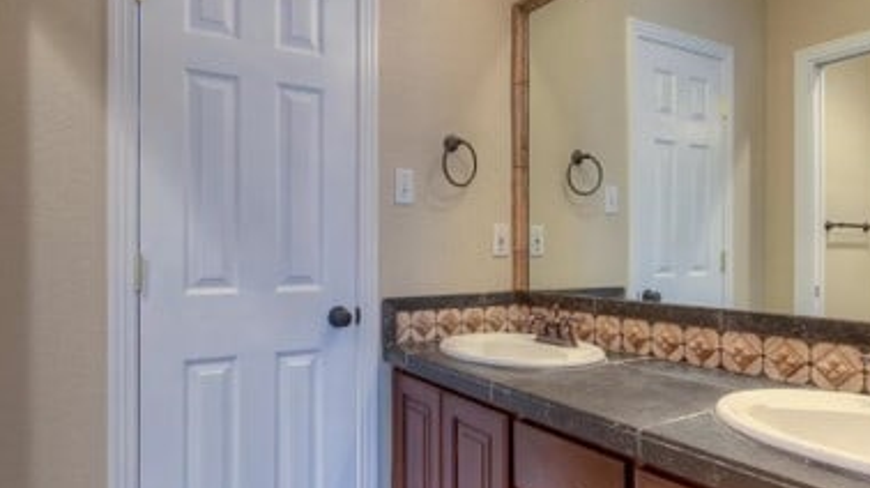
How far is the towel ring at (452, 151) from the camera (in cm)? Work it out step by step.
Edges: (459, 135), (459, 188)
Actual size ≈ 17.4 cm
Apparent size = 188 - 135 = 53 px
Focal length ≈ 590 px
Distance from the camera = focal length * actual size / apparent size = 590 * 17.4 / 53 = 193.7 cm
